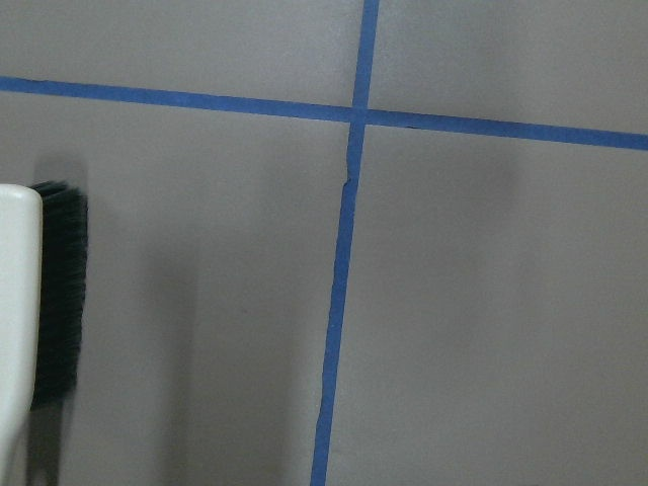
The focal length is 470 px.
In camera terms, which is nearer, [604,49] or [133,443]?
[604,49]

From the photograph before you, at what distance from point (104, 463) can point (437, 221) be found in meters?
0.284

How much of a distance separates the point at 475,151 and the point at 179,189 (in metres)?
0.200

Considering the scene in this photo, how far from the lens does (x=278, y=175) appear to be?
31.5 centimetres

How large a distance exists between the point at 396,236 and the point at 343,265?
4.0cm

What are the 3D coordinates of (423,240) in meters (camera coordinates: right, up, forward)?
(0.065, 0.001, 0.310)

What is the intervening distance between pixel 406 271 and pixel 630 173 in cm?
15.7

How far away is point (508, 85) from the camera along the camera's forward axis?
0.305 m

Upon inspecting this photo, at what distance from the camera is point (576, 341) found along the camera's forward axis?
0.305 metres

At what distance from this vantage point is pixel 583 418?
1.002 feet

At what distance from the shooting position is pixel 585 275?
304 millimetres

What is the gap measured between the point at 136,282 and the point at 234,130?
0.125 meters

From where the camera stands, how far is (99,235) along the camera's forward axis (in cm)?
32.4

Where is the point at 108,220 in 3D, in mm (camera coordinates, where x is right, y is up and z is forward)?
(-149, 15, 323)

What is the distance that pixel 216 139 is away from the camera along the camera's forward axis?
12.51 inches

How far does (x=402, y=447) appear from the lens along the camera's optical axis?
31.3cm

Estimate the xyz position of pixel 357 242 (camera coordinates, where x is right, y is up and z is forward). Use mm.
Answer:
(22, -1, 313)

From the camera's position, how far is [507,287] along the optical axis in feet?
1.008

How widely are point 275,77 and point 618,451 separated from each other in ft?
1.096
